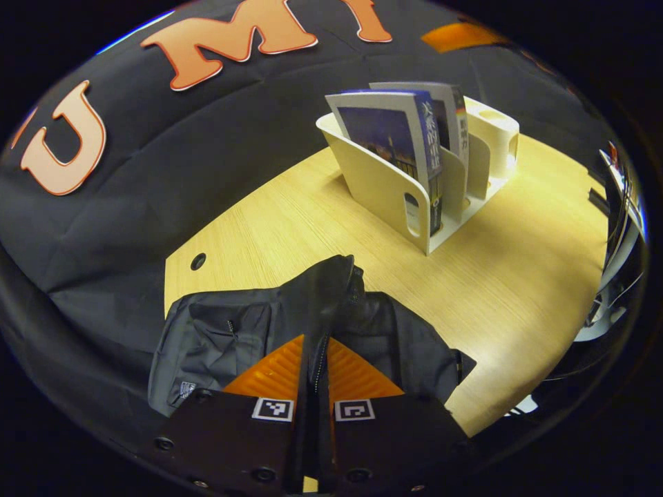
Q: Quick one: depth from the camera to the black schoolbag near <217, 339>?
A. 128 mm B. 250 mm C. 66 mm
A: B
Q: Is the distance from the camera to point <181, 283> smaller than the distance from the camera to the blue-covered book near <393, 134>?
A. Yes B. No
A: B
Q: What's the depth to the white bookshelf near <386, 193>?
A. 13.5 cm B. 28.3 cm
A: B
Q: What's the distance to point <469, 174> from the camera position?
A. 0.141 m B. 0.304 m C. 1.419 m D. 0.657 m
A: B
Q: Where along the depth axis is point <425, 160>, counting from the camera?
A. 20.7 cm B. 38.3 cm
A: A
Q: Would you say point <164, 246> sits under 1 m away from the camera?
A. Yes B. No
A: A
